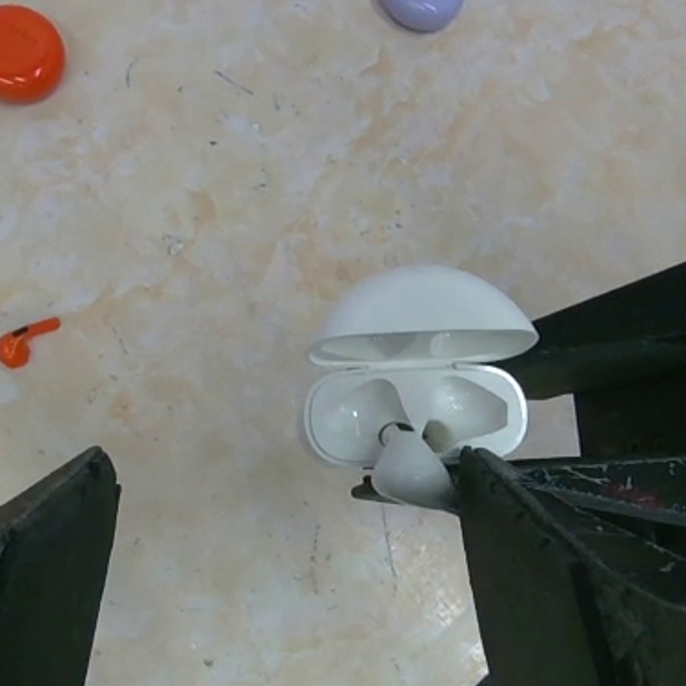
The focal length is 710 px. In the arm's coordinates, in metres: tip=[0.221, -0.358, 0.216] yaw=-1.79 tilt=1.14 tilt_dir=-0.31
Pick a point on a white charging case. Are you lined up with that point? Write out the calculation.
White charging case: at (410, 337)
Going straight down, the gripper lands at: (213, 523)
Error right in the image ≈ 0.020 m
Error up in the image ≈ 0.023 m
Image right, in the arm's axes = (cos(yaw), sin(yaw)) = (cos(-1.79), sin(-1.79)) = (-0.217, -0.976)
Image up, in the arm's axes = (-sin(yaw), cos(yaw)) = (0.976, -0.217)
Move = error right × image right + error up × image up = 0.020 × (-0.217, -0.976) + 0.023 × (0.976, -0.217) = (0.018, -0.025) m
New position = tip + move = (0.221, -0.358) + (0.018, -0.025) = (0.239, -0.383) m
Distance to move = √(0.018² + (-0.025)²) = 0.031 m
Lined up (within 0.02 m)? 0.031 ≥ 0.02, so no
